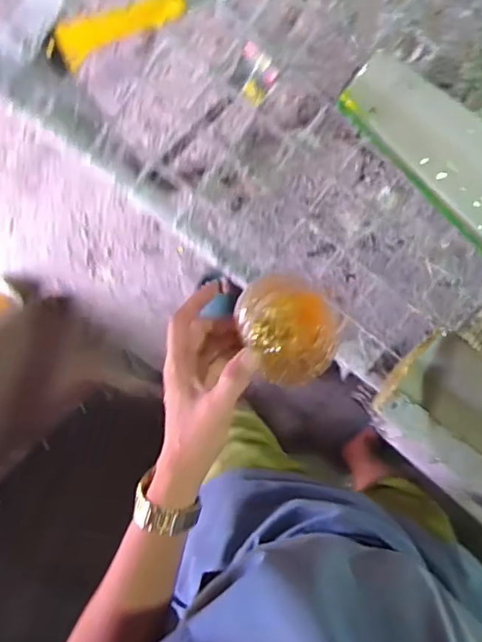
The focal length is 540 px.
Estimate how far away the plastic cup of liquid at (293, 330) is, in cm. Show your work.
Edge pixels: (286, 276), (286, 386)
Actual span ~ 9.3 cm
Span in pixels = 386 - 276 = 110 px
Depth = focal length * actual span / span in pixels = 540 * 9.3 / 110 = 45.7 cm
